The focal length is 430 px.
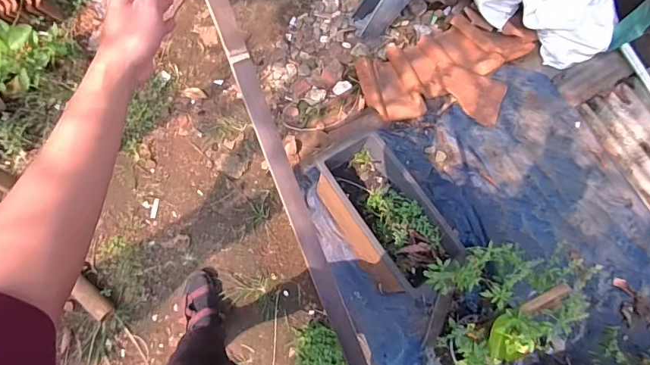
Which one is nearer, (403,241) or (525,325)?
(525,325)

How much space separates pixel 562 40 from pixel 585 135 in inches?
15.64

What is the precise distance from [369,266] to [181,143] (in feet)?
2.796

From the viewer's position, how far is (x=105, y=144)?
1.408 ft

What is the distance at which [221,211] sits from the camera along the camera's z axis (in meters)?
1.572

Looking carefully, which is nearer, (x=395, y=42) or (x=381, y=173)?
(x=381, y=173)

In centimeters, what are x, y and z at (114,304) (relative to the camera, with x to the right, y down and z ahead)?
(-70.0, 40.8, 141.9)

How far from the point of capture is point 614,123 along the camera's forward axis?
1768mm

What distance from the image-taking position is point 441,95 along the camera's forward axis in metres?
1.711

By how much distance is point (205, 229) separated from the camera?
1547 mm

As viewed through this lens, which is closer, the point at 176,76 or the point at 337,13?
the point at 176,76

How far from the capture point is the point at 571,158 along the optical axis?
1.638 m

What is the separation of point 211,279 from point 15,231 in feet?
3.797

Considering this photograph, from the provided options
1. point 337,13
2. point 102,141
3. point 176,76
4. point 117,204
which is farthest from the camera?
point 337,13

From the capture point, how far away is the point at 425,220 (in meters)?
1.316

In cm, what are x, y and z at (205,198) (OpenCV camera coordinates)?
(-44.5, 5.8, 158.2)

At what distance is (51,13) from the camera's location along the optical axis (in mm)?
1670

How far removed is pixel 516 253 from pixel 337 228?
565mm

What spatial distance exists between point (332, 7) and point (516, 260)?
4.367 feet

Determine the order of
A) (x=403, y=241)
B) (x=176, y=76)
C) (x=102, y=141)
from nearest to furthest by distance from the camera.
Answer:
(x=102, y=141)
(x=403, y=241)
(x=176, y=76)

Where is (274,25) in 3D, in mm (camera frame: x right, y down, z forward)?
(-221, -685, 1854)

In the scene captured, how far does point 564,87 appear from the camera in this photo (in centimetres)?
181.5

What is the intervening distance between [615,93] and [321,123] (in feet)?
4.057
